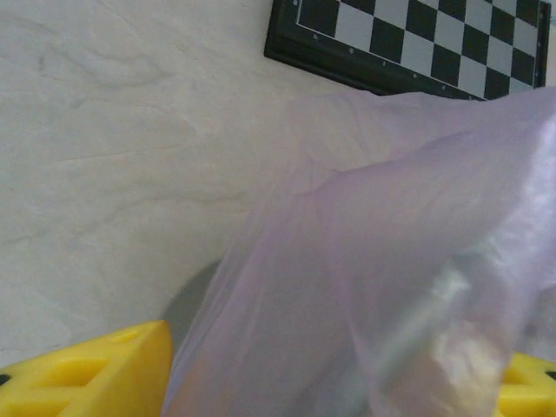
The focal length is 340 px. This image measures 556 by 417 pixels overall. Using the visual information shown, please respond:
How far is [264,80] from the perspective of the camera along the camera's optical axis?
34.7 cm

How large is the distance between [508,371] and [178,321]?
0.28 metres

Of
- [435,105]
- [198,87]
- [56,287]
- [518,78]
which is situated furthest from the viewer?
[518,78]

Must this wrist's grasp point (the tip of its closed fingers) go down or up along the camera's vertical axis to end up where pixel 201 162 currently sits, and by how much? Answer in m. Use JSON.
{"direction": "up", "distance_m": 0.080}

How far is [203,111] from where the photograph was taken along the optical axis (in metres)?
0.32

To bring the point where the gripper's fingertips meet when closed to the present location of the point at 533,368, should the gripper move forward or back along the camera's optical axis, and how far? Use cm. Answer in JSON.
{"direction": "back", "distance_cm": 2.9}

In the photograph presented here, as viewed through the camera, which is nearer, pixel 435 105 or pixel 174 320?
pixel 174 320

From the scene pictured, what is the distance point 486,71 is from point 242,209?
1.083 feet

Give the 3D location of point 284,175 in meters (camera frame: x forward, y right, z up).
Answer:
(0.348, 0.012, 0.035)

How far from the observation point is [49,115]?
281 millimetres

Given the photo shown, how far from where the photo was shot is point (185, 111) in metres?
0.32

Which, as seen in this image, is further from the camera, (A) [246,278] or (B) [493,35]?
(B) [493,35]

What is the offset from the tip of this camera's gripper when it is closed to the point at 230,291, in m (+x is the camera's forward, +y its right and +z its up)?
(0.222, -0.040, -0.040)

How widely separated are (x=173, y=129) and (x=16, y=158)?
0.13 meters

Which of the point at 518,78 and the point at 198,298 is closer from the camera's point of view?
the point at 198,298

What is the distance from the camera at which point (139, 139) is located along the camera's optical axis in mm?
303

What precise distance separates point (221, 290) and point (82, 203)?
14.1cm

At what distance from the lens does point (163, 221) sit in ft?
1.00

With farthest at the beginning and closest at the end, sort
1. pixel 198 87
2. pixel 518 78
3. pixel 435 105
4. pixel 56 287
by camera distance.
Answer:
pixel 518 78 > pixel 435 105 > pixel 198 87 > pixel 56 287

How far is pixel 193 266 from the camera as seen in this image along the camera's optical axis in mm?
312

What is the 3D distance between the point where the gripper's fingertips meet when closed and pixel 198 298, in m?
0.23

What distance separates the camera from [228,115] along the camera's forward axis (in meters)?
0.33

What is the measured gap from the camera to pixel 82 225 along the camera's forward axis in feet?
0.93

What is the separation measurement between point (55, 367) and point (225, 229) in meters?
0.26

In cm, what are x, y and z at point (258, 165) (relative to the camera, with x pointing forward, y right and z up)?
(33.9, -1.4, 4.4)

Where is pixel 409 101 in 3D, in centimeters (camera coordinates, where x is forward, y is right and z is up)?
(38.4, 15.5, 12.3)

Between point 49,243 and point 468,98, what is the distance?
1.468 feet
